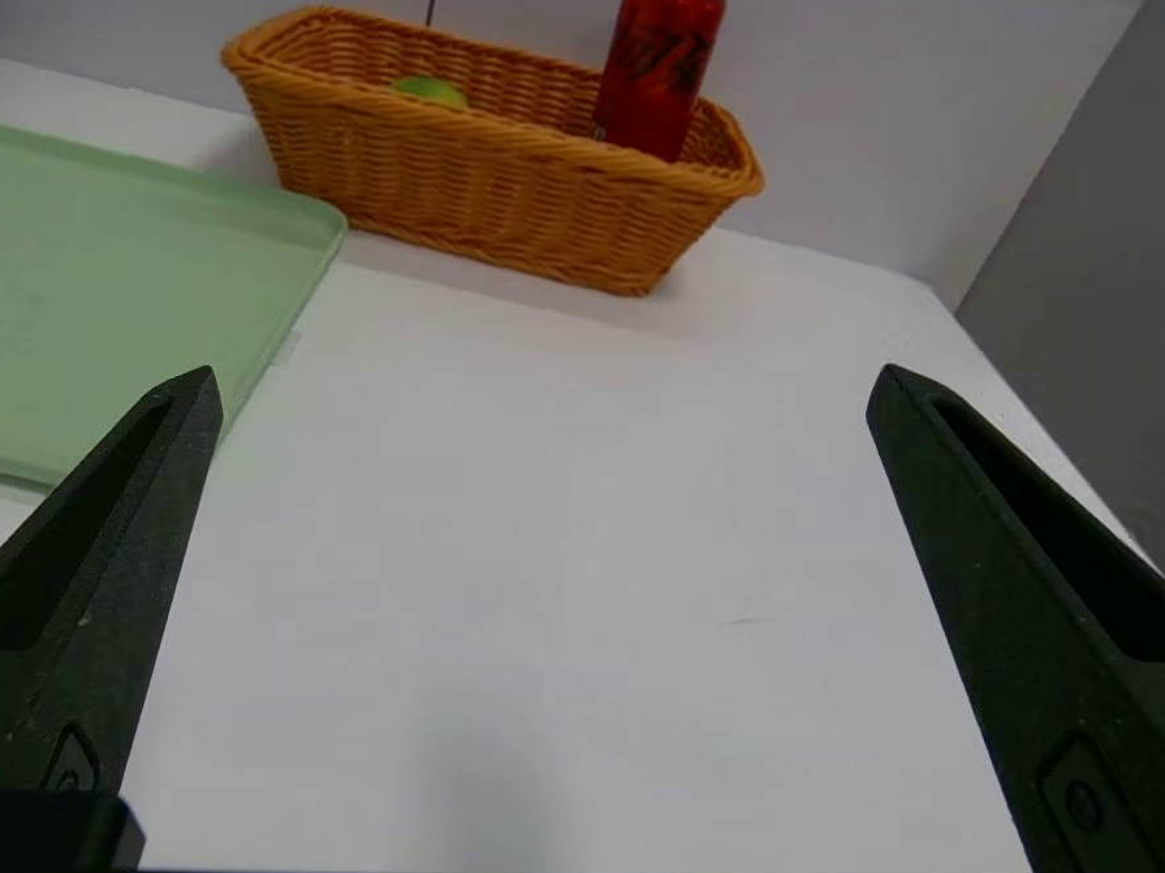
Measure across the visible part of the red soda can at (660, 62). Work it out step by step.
Actual span ≈ 5.4 cm
Opposite edges: (610, 47), (703, 75)
Apparent span = √((703 - 610)² + (75 - 47)²) = 97 px
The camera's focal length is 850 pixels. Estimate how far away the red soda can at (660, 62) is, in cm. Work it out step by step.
Depth = focal length · actual span / apparent span = 850 · 5.4 / 97 = 47.3 cm
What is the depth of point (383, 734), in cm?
22.8
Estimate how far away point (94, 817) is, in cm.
5.7
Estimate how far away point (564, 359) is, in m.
0.417
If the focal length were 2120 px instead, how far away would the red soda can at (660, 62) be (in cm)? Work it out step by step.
Depth = focal length · actual span / apparent span = 2120 · 5.4 / 97 = 118.0 cm
